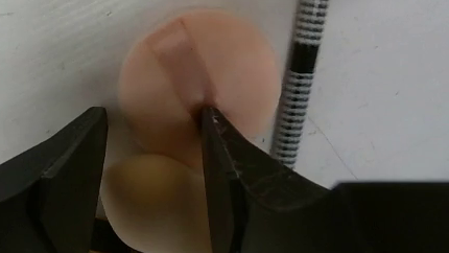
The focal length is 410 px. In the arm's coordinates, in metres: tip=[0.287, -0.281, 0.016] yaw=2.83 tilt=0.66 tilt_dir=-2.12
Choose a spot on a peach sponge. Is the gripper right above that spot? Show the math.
Peach sponge: at (154, 208)
Spot straight below the gripper: (151, 117)
Error right in the image ≈ -0.003 m
Error up in the image ≈ -0.022 m
Image right, in the arm's axes = (cos(yaw), sin(yaw)) = (cos(2.83), sin(2.83)) = (-0.952, 0.307)
Image up, in the arm's axes = (-sin(yaw), cos(yaw)) = (-0.307, -0.952)
Move = error right · image right + error up · image up = -0.003 · (-0.952, 0.307) + (-0.022) · (-0.307, -0.952) = (0.010, 0.020) m
Target = tip + move = (0.287, -0.281) + (0.010, 0.020) = (0.297, -0.261) m
Length of the move = √(0.010² + 0.020²) = 0.022 m
Lined up (within 0.02 m)? 0.022 ≥ 0.02, so no
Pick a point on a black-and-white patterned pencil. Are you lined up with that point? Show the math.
Black-and-white patterned pencil: at (305, 51)
Spot straight below the gripper: (151, 117)
Error right in the image ≈ 0.058 m
Error up in the image ≈ 0.022 m
Image right, in the arm's axes = (cos(yaw), sin(yaw)) = (cos(2.83), sin(2.83)) = (-0.952, 0.307)
Image up, in the arm's axes = (-sin(yaw), cos(yaw)) = (-0.307, -0.952)
Move = error right · image right + error up · image up = 0.058 · (-0.952, 0.307) + 0.022 · (-0.307, -0.952) = (-0.062, -0.003) m
Target = tip + move = (0.287, -0.281) + (-0.062, -0.003) = (0.225, -0.284) m
Length of the move = √((-0.062)² + (-0.003)²) = 0.062 m
Lined up (within 0.02 m)? 0.062 ≥ 0.02, so no
